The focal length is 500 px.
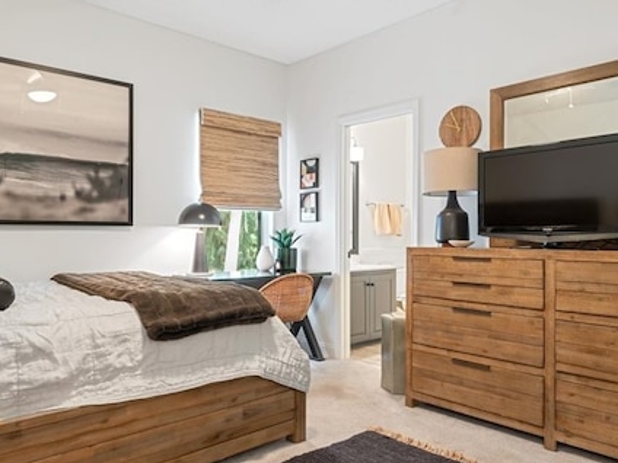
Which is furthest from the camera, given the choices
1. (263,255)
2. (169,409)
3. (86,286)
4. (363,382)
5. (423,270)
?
(263,255)

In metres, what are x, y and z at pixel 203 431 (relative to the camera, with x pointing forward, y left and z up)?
(2.15, 0.46, -0.87)

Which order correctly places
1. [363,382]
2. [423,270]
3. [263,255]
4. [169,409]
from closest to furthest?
[169,409]
[423,270]
[363,382]
[263,255]

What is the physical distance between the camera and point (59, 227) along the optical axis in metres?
3.33

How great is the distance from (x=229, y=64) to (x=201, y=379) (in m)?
3.01

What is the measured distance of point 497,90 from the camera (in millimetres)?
3177

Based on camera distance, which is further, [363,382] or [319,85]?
[319,85]

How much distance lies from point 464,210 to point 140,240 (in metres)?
2.35

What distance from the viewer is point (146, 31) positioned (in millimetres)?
3763

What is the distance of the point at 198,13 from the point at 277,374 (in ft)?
8.76

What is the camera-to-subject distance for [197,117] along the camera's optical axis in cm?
407

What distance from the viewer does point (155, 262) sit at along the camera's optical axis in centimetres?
382

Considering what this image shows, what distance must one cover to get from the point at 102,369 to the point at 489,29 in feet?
9.97

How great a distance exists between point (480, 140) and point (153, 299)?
2.34 metres

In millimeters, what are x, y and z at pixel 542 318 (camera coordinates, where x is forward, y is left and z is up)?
(2541, -1172, -436)

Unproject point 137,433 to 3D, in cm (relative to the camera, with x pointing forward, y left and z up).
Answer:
(195, 68, -80)

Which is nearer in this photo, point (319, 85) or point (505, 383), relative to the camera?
point (505, 383)

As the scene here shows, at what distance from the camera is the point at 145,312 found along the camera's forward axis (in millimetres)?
2034

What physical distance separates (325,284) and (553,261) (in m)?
2.17

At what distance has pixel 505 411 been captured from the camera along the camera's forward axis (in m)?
2.67

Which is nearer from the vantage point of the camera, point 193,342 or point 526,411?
point 193,342

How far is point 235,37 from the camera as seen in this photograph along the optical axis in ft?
13.3

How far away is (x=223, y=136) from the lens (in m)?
4.20
